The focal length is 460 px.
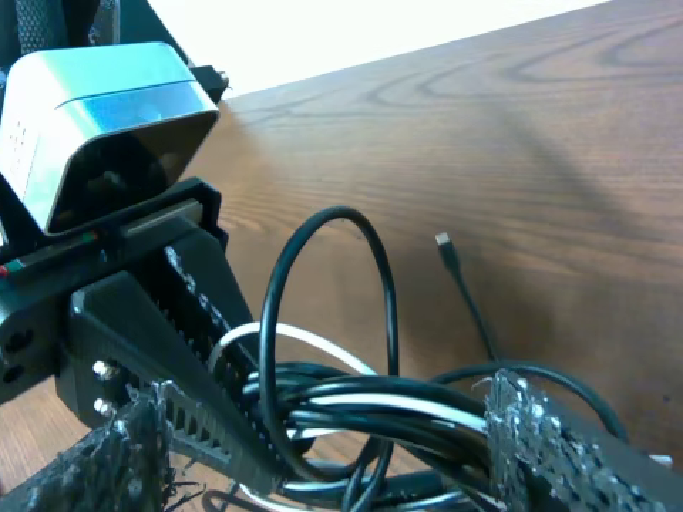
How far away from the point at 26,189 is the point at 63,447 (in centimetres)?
48.0

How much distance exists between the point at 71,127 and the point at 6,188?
4.7cm

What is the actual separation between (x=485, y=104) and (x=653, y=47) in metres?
0.142

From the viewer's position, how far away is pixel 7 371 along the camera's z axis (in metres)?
0.131

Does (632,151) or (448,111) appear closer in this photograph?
(632,151)

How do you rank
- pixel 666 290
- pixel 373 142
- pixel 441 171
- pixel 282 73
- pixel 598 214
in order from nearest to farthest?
pixel 666 290 < pixel 598 214 < pixel 441 171 < pixel 373 142 < pixel 282 73

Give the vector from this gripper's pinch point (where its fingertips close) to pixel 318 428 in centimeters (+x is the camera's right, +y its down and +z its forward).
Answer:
(-0.1, 1.3, 3.1)

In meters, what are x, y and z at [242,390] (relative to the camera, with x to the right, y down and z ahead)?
(-0.030, 0.040, 0.137)

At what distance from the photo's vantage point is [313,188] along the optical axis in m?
0.551

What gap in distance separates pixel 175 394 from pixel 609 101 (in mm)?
411

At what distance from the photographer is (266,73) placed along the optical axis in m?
0.888

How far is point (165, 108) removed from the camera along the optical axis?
0.100 metres

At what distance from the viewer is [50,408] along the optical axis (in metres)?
0.536

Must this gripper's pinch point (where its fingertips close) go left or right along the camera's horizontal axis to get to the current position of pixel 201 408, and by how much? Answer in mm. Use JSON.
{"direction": "left", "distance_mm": 34}

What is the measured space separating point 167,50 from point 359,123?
512mm

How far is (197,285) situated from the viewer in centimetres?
14.5

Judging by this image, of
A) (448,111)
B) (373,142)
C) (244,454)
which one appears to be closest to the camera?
(244,454)

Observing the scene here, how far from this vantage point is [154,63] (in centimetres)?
10.4

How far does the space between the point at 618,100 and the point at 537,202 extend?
0.387ft

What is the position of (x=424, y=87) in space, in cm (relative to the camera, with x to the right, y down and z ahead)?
(10.2, -20.8, 57.3)

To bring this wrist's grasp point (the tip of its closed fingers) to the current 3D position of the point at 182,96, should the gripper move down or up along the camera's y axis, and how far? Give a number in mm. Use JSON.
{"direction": "up", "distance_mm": 71}

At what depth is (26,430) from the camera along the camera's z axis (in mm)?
532

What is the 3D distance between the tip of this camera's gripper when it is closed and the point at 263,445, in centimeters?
4.5

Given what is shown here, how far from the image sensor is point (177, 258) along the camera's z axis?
0.480 ft

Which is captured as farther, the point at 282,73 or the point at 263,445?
the point at 282,73

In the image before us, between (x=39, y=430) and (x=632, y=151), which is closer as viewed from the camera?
(x=632, y=151)

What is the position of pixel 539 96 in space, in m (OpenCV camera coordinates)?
(0.187, -0.151, 0.443)
